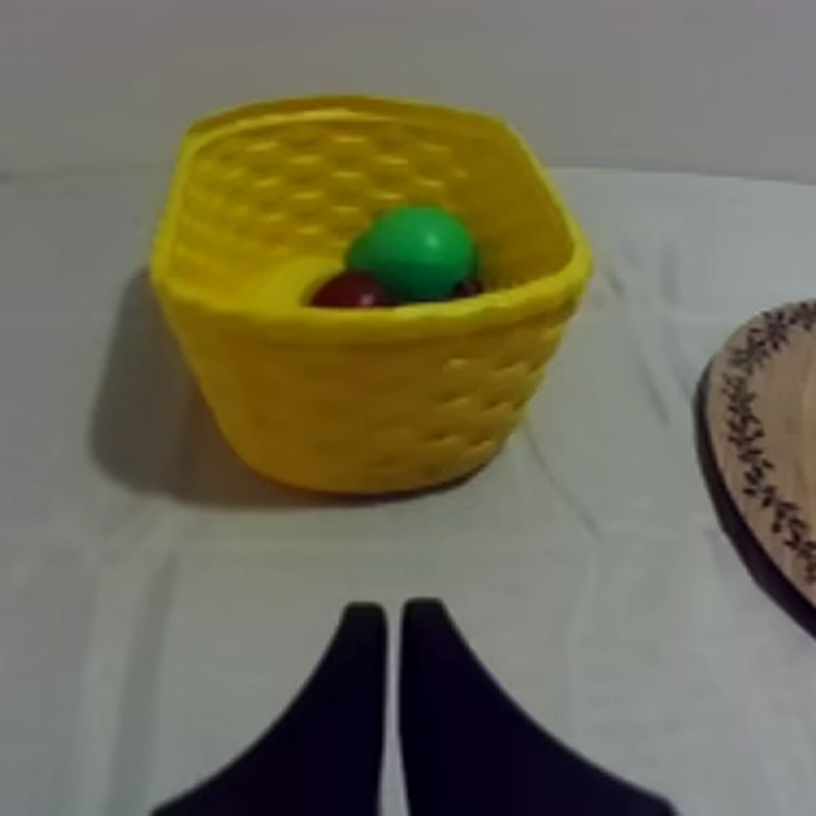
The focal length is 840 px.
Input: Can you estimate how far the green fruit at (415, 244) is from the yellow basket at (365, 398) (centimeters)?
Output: 14.3
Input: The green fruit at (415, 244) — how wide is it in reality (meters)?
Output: 0.055
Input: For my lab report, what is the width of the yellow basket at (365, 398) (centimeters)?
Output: 16.2
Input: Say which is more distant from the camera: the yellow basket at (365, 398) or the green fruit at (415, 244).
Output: green fruit
